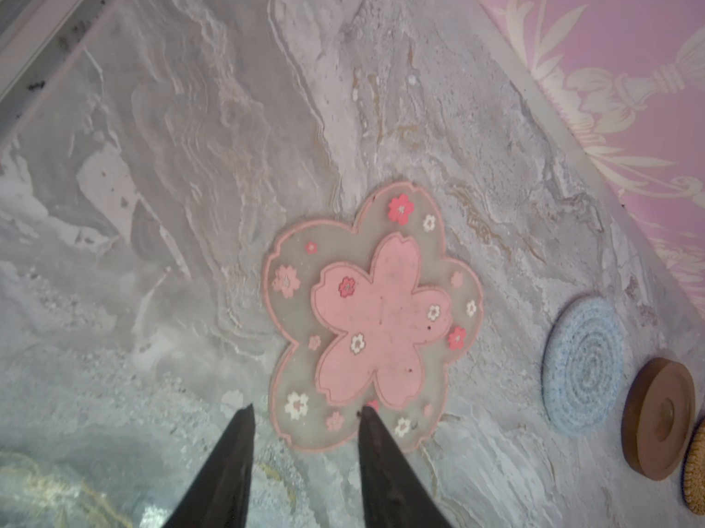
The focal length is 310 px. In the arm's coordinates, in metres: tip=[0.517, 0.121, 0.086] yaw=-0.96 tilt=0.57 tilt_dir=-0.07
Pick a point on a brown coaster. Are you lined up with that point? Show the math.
Brown coaster: pixel (659, 407)
Going straight down, the gripper lands at: (252, 348)
Offset right in the picture: about 0.400 m
Offset up in the picture: about -0.107 m
Picture right, in the arm's axes = (cos(yaw), sin(yaw)) = (cos(-0.96), sin(-0.96)) = (0.574, -0.819)
Picture up, in the arm's axes = (-sin(yaw), cos(yaw)) = (0.819, 0.574)
Move = offset right * picture right + offset up * picture up = 0.400 * (0.574, -0.819) + (-0.107) * (0.819, 0.574) = (0.142, -0.389) m
Target = tip + move = (0.517, 0.121) + (0.142, -0.389) = (0.659, -0.268) m
Length of the move = sqrt(0.142^2 + (-0.389)^2) = 0.414 m
Lined up (within 0.02 m)? 0.414 >= 0.02, so no
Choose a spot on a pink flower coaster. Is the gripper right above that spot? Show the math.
Pink flower coaster: pixel (373, 304)
Going straight down, the gripper lands at: (252, 348)
Offset right in the picture: about 0.072 m
Offset up in the picture: about 0.016 m
Picture right, in the arm's axes = (cos(yaw), sin(yaw)) = (cos(-0.96), sin(-0.96)) = (0.574, -0.819)
Picture up, in the arm's axes = (-sin(yaw), cos(yaw)) = (0.819, 0.574)
Move = offset right * picture right + offset up * picture up = 0.072 * (0.574, -0.819) + 0.016 * (0.819, 0.574) = (0.054, -0.050) m
Target = tip + move = (0.517, 0.121) + (0.054, -0.050) = (0.571, 0.071) m
Length of the move = sqrt(0.054^2 + (-0.050)^2) = 0.074 m
Lined up (within 0.02 m)? 0.074 >= 0.02, so no
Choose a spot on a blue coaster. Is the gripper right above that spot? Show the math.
Blue coaster: pixel (582, 373)
Going straight down, the gripper lands at: (252, 348)
Offset right in the picture: about 0.271 m
Offset up in the picture: about -0.053 m
Picture right, in the arm's axes = (cos(yaw), sin(yaw)) = (cos(-0.96), sin(-0.96)) = (0.574, -0.819)
Picture up, in the arm's axes = (-sin(yaw), cos(yaw)) = (0.819, 0.574)
Move = offset right * picture right + offset up * picture up = 0.271 * (0.574, -0.819) + (-0.053) * (0.819, 0.574) = (0.112, -0.252) m
Target = tip + move = (0.517, 0.121) + (0.112, -0.252) = (0.629, -0.131) m
Length of the move = sqrt(0.112^2 + (-0.252)^2) = 0.276 m
Lined up (within 0.02 m)? 0.276 >= 0.02, so no
